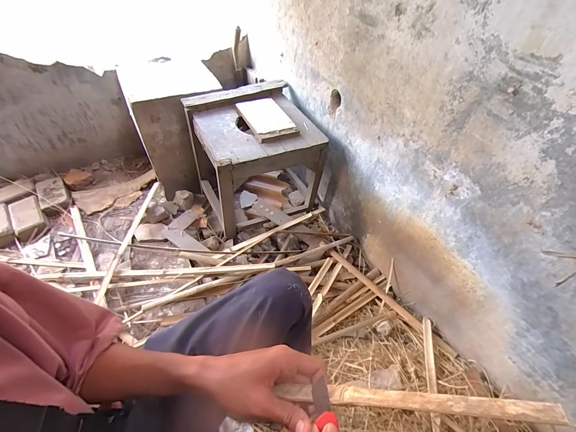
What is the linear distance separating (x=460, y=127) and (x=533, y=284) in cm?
39.8

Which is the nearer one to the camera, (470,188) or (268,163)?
(470,188)

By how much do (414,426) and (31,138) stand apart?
1.835 metres

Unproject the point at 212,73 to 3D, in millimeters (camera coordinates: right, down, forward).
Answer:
(-369, -694, 1353)

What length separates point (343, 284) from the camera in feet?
3.545

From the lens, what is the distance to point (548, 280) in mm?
602

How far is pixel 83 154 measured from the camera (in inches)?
54.27

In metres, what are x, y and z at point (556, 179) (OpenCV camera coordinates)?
(0.513, -0.071, 0.529)

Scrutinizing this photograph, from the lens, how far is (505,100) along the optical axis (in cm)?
55.6

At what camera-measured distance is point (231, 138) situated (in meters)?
1.006

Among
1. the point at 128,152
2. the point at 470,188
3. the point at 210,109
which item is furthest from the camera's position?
the point at 128,152

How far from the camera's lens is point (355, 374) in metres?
0.870

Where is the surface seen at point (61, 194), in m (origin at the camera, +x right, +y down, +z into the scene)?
(-1.032, -0.099, 1.266)

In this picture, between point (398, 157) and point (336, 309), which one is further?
point (336, 309)

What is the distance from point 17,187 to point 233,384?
151.3 cm

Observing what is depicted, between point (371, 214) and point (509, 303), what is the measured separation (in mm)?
483

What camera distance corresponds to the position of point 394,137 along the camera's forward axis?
83.1 centimetres

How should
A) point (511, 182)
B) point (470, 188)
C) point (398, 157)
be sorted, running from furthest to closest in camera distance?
point (398, 157) > point (470, 188) > point (511, 182)

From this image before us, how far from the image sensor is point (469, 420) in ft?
2.537

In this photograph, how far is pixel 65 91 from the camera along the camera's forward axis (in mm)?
1192

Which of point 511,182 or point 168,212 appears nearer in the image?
point 511,182

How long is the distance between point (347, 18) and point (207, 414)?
1.118m

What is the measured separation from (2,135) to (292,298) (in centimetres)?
150.6
